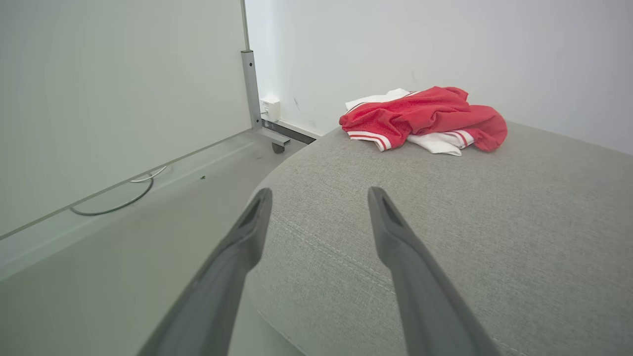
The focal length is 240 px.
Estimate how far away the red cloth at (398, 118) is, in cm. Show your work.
Physical size ≈ 23.6 cm
Opposite edges: (340, 118), (503, 119)
Apparent size = √((503 - 340)² + (119 - 118)²) = 163 px
Depth = focal length × physical size / apparent size = 240 × 23.6 / 163 = 34.7 cm
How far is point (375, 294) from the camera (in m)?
0.219
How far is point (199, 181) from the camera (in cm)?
83.5
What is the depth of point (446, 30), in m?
0.607
